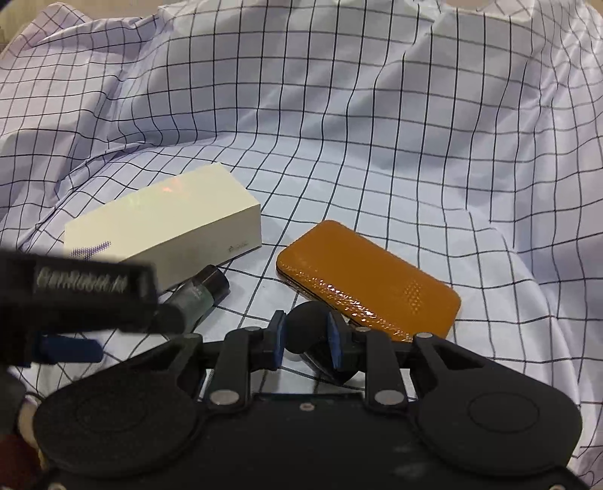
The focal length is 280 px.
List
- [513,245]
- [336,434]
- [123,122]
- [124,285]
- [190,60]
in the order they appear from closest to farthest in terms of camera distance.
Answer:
1. [336,434]
2. [124,285]
3. [513,245]
4. [190,60]
5. [123,122]

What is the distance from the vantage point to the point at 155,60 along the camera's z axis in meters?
0.298

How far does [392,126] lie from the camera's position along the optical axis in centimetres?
32.9

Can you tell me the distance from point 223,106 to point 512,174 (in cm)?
41.3

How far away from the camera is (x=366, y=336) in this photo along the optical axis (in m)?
0.094

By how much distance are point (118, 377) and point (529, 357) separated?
0.272 meters

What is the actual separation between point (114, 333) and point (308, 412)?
0.701ft

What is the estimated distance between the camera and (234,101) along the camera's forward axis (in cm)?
36.7

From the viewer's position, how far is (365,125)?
0.343 m

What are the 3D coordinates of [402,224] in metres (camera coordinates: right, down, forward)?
(0.104, -0.027, 0.302)

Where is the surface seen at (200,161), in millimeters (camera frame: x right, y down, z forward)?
(-153, -122, 363)

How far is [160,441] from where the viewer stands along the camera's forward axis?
3.8 cm

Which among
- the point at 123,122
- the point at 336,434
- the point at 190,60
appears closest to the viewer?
the point at 336,434

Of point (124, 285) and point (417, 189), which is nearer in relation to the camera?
point (124, 285)

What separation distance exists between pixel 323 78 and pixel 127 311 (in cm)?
36.4

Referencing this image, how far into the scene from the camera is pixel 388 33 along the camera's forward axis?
0.897 feet

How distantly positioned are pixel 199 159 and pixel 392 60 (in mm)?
291

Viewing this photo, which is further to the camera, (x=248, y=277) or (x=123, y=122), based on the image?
(x=123, y=122)

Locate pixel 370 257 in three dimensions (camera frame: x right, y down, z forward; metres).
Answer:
(0.052, 0.008, 0.237)

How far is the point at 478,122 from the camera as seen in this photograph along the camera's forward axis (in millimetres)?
281

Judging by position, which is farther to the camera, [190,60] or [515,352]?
[190,60]

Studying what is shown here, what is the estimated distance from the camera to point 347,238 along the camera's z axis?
0.820ft

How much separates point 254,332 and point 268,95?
36.4 cm
